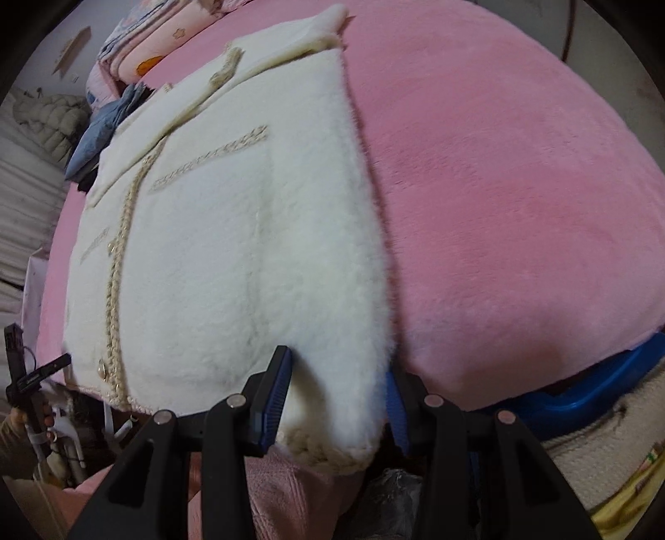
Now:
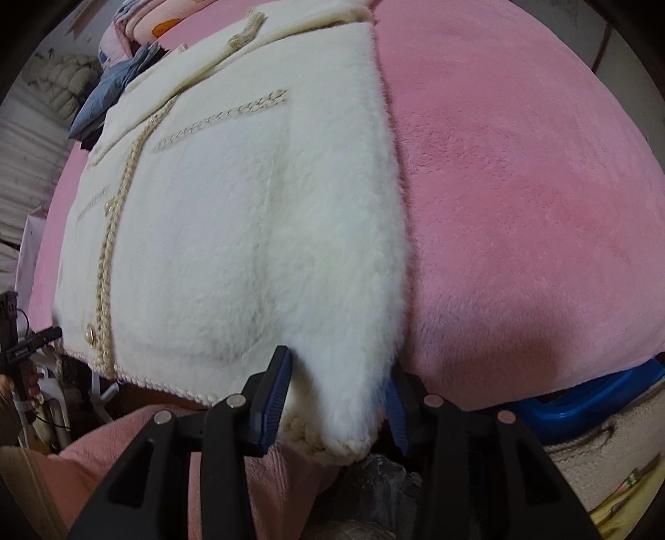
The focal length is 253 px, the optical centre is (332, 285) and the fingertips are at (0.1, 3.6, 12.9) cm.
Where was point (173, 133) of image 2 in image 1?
[166, 174]
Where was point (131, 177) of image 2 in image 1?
[130, 218]
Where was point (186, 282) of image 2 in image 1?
[188, 313]
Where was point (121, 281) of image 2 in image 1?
[129, 316]
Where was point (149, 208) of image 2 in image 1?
[152, 245]
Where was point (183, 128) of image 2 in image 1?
[175, 169]
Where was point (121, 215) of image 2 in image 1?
[124, 255]
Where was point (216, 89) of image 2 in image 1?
[202, 129]
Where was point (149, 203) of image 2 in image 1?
[152, 241]
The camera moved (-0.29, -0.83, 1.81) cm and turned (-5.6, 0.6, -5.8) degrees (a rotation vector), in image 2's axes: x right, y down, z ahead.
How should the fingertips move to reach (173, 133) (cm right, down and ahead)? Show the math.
In image 1: (166, 174)
Lens distortion: too large to triangulate
Depth ≈ 17.7 cm
Right of the camera ≈ -15.6 cm
Down from the camera ≈ -14.9 cm
Offset = (right, down, depth) - fingertips = (-15.6, -14.9, 17.7) - (0.1, 3.6, 12.9) = (-15.7, -18.5, 4.8) cm
Between the fingers? no
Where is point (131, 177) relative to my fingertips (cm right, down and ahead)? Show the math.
In image 1: (130, 218)
Lens distortion: too large to triangulate
Depth ≈ 18.1 cm
Right of the camera ≈ -20.9 cm
Down from the camera ≈ -11.3 cm
Offset = (right, down, depth) - fingertips = (-20.9, -11.3, 18.1) - (0.1, 3.6, 12.9) = (-21.0, -14.9, 5.2) cm
Between the fingers? no
